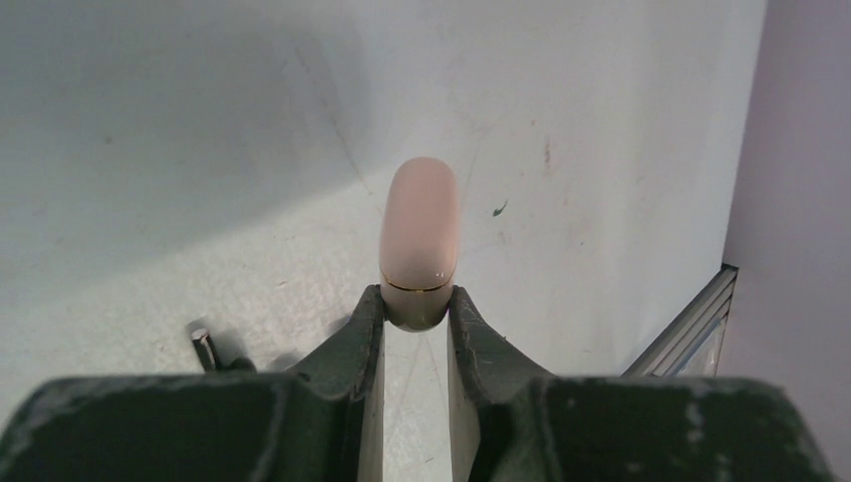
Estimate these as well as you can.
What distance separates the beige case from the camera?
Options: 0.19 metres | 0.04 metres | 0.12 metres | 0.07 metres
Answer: 0.12 metres
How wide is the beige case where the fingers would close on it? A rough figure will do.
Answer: 0.02 metres
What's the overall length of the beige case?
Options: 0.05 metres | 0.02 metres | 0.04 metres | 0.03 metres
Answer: 0.05 metres
